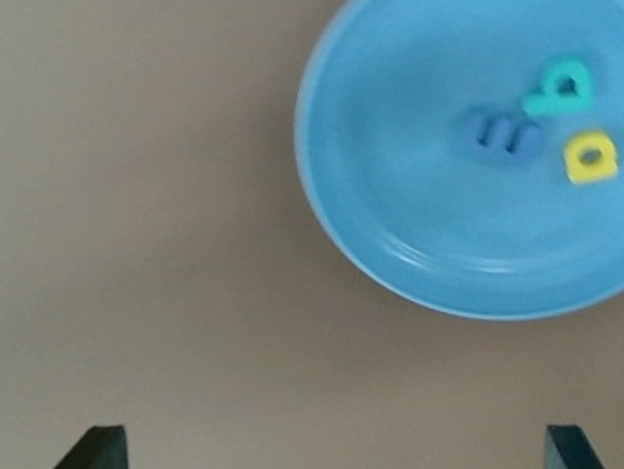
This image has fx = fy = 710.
Whether the blue plate seen at (398,92) is to the gripper's right.

yes

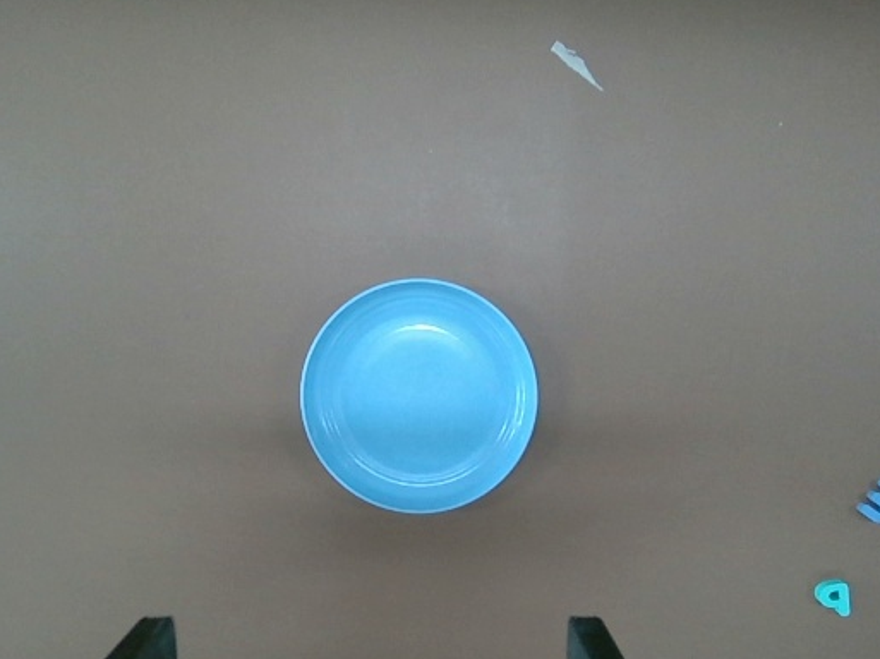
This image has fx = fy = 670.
Whether the blue plate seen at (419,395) is to the gripper's right.

yes

